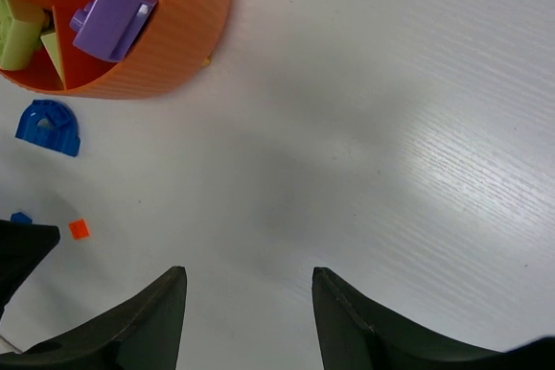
Could the gripper sweep through the whole right half of the photo and hit the part of the round orange tray at column 181, row 35?
=> no
The purple lego at column 110, row 23 gets reached by a sideways scan starting at the image centre if the scan goes which way, right or left?
=> left
